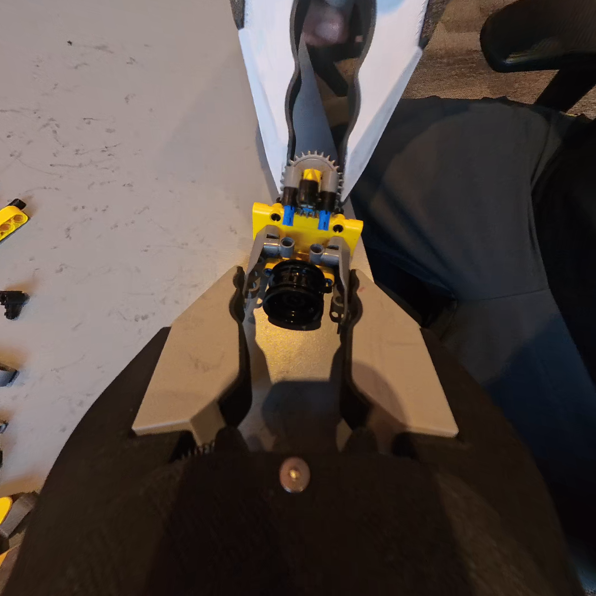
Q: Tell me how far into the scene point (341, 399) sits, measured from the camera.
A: approximately 79 mm
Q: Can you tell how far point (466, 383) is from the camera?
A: approximately 72 mm
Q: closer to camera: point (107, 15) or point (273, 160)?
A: point (273, 160)
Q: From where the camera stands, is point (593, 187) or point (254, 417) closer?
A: point (254, 417)
